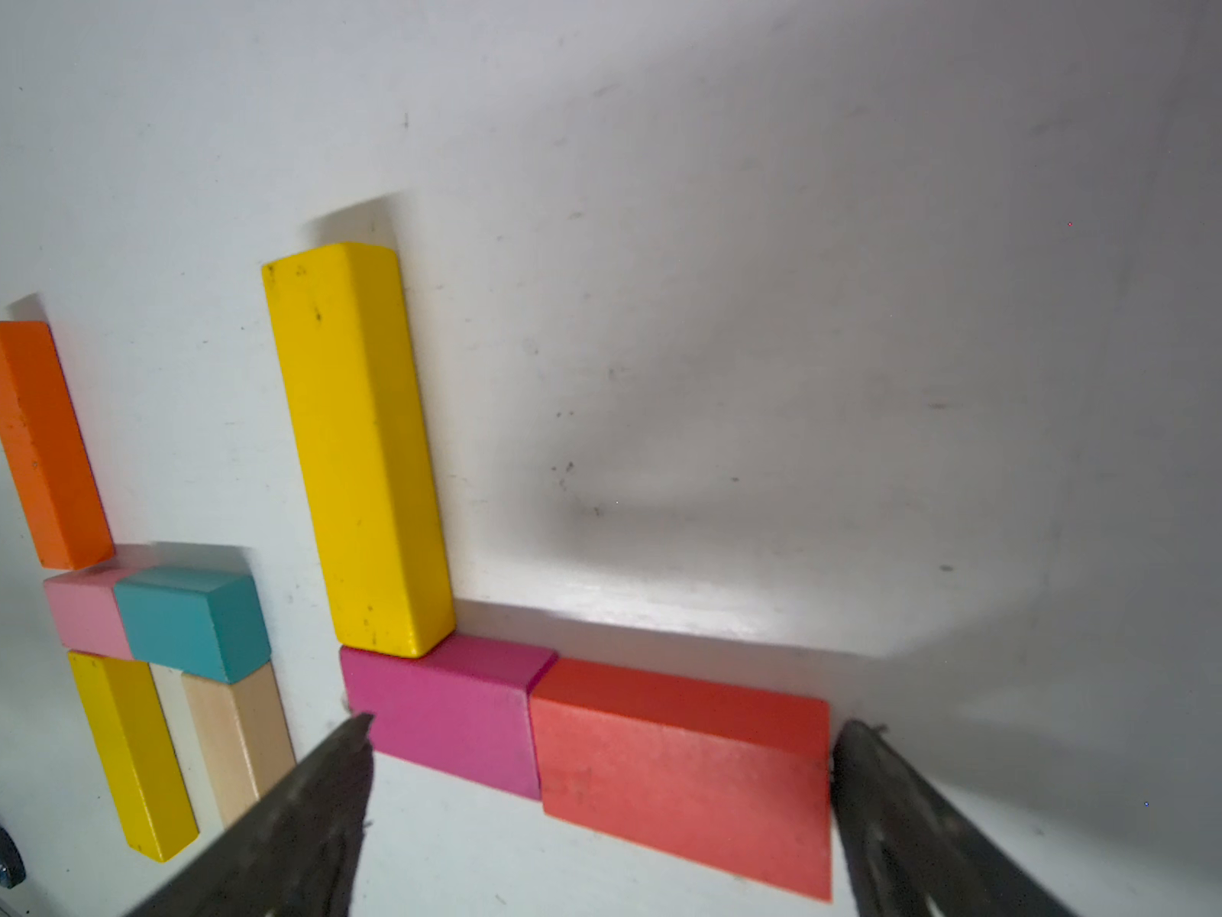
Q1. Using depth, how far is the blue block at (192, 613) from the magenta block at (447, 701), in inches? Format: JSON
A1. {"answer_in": 3.9}

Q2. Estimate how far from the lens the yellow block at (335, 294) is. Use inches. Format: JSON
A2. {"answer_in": 4.3}

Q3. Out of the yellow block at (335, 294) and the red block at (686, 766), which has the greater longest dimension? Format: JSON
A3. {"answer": "yellow block"}

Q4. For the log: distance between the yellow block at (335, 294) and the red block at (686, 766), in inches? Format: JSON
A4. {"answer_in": 4.5}

